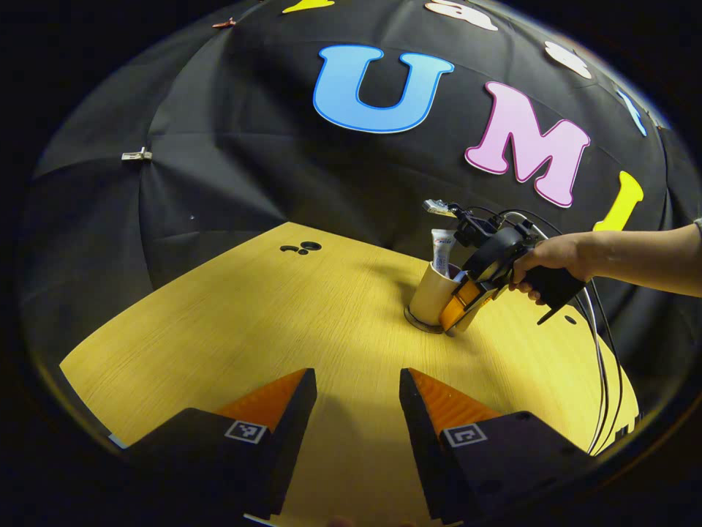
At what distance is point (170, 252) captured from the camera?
0.544 metres

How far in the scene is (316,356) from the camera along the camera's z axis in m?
0.274

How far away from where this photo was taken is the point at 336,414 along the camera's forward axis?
199mm

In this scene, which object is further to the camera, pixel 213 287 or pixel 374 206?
pixel 374 206

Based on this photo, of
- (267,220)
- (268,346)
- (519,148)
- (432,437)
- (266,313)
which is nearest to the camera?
(432,437)

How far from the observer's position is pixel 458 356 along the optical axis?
12.51 inches

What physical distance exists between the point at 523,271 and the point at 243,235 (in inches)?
27.29

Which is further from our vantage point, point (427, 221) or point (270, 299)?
point (427, 221)

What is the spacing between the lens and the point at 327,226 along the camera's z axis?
2.216 ft

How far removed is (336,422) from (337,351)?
114 millimetres

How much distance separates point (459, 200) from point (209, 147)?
698 mm

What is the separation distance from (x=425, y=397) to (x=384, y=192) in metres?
0.548

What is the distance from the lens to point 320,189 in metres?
0.595

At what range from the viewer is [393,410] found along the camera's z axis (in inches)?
8.42

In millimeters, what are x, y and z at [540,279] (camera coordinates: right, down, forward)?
(245, 23, 230)

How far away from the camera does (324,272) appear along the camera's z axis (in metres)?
0.484

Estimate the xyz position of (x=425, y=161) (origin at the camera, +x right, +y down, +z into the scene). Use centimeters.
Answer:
(17.4, -27.4, 48.4)

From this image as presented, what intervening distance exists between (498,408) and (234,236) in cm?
76.8

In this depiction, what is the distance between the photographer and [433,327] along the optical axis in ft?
1.208

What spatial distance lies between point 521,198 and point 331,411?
0.649 metres

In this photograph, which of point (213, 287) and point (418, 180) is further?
point (418, 180)

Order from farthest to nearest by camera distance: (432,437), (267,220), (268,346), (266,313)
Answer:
(267,220) > (266,313) > (268,346) > (432,437)

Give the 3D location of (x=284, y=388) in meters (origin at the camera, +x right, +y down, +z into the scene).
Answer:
(-0.040, 0.084, 0.117)
